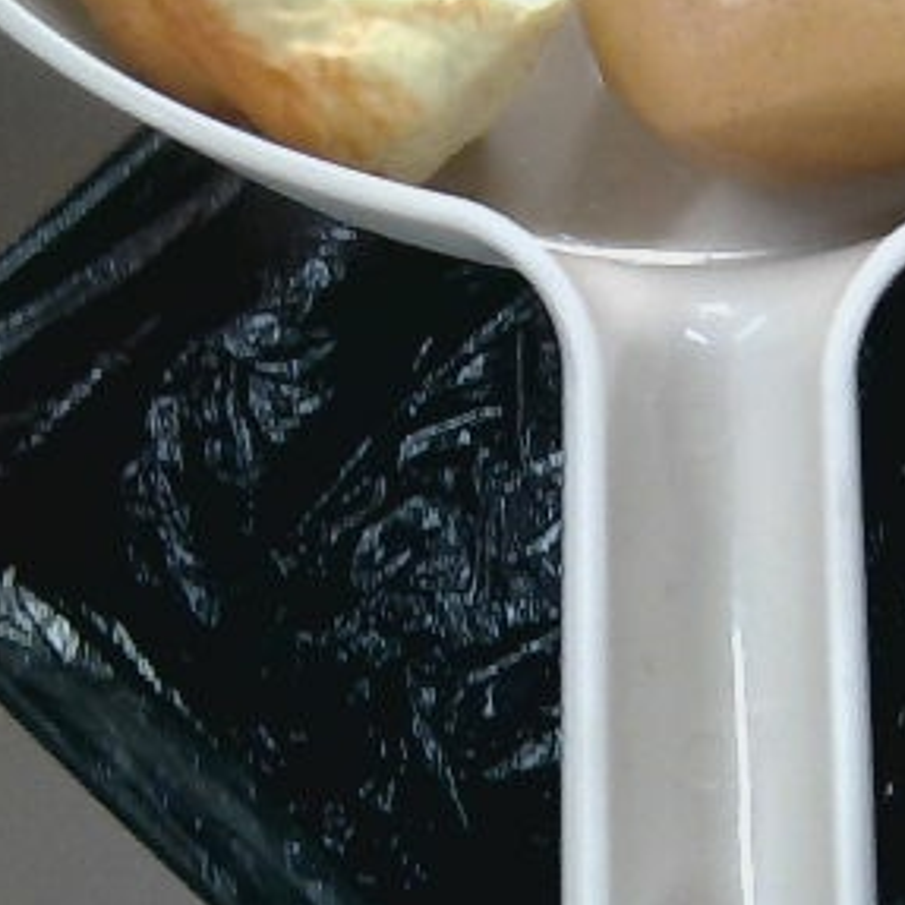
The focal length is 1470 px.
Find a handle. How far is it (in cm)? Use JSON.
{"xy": [720, 868], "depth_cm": 15.7}
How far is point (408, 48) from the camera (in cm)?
19.8
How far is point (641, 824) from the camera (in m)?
0.156
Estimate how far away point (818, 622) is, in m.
0.153
